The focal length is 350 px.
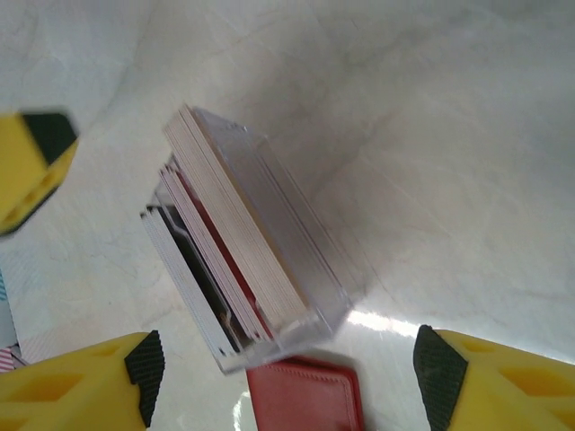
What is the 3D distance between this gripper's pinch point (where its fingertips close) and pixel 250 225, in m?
0.045

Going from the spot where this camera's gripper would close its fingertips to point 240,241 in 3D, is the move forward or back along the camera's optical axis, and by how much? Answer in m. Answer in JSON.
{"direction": "forward", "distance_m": 0.032}

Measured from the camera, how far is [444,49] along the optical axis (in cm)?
14.0

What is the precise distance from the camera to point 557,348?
0.137 meters

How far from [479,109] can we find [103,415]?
15.3 centimetres

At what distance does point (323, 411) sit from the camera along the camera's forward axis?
20.4 cm

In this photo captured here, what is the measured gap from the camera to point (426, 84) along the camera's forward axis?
146mm

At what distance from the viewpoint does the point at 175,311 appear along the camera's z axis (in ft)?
0.962

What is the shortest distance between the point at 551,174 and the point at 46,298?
562mm

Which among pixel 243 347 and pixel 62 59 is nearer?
pixel 243 347

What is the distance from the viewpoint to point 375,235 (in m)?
0.174

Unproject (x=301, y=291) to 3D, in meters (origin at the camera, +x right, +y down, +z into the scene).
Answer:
(0.006, 0.026, 0.123)

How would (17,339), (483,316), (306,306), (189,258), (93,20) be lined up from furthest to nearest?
(17,339) → (93,20) → (189,258) → (483,316) → (306,306)

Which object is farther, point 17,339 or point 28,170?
point 17,339

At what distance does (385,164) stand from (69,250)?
378 mm

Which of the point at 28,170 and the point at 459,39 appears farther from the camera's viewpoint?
the point at 28,170

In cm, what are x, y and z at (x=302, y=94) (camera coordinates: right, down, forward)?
(1.0, -6.3, 18.2)

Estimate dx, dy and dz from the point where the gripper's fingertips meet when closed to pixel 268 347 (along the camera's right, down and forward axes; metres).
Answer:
(-0.008, 0.022, 0.062)

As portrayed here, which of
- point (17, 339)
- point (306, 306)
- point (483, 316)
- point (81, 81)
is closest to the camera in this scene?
point (306, 306)

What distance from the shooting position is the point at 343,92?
0.168m

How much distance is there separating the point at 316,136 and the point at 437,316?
0.105 metres

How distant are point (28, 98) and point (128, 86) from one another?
200 millimetres

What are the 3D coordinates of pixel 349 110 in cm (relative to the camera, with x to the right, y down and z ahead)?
(3.1, -5.1, 16.9)

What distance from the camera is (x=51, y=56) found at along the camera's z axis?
333 mm

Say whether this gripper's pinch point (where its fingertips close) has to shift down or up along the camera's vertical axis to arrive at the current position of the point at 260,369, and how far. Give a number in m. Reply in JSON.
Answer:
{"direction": "down", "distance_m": 0.062}

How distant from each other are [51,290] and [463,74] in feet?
1.696

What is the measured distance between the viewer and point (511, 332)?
0.479 feet
